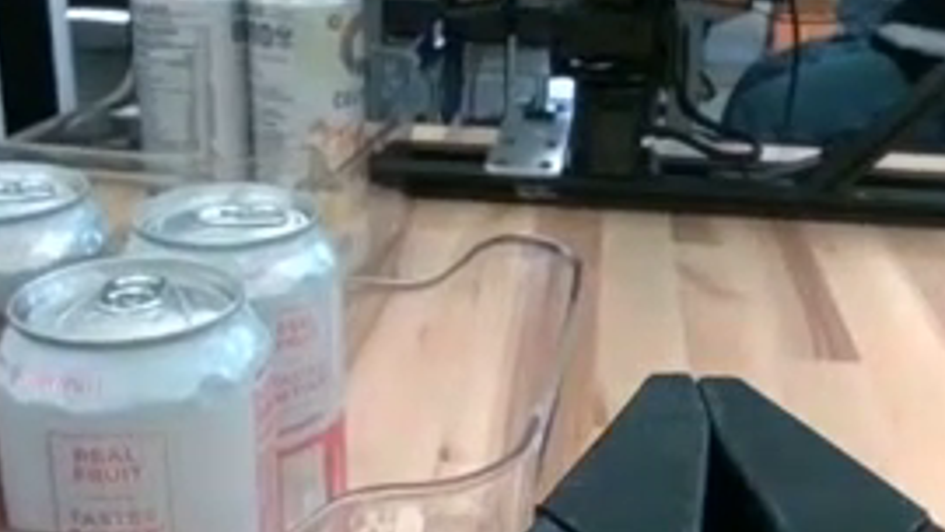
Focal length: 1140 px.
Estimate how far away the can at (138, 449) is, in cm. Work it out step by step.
Real size: about 6.0 cm
Opposite edges: (0, 455), (259, 445)
Size in pixels = sqrt((259 - 0)^2 + (455 - 445)^2) = 259 px
Distance from the camera = focal length * real size / size in pixels = 1140 * 6.0 / 259 = 26.4 cm
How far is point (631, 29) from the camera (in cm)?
74.1
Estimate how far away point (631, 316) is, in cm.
62.0
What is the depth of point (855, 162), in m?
0.809
